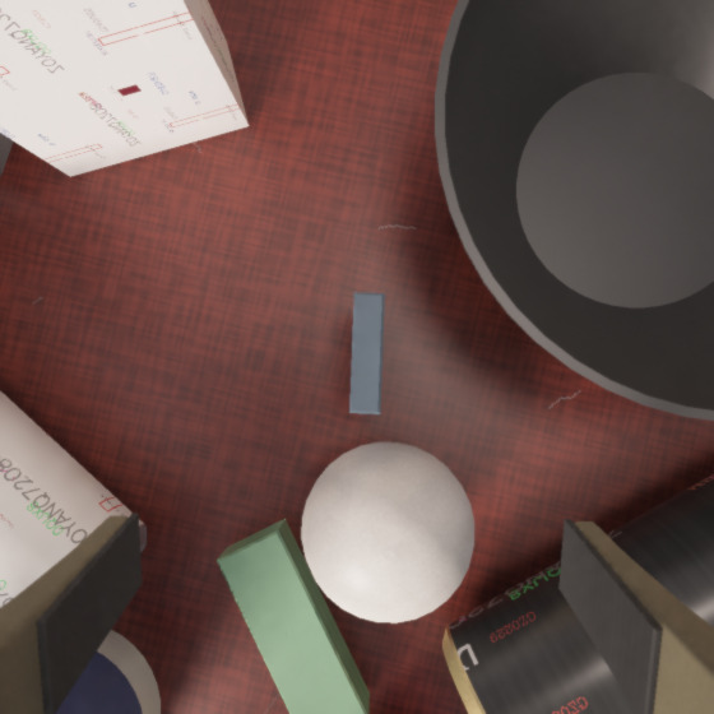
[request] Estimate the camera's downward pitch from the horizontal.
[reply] 87 degrees
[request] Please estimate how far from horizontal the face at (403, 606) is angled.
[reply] 37 degrees
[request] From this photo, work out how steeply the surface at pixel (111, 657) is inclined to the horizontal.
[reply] 89 degrees
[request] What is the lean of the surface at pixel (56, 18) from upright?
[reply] 0 degrees
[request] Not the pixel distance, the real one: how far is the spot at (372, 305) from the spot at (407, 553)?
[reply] 71 millimetres
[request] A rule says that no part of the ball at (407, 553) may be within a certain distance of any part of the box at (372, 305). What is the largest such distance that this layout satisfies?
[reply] 11 millimetres
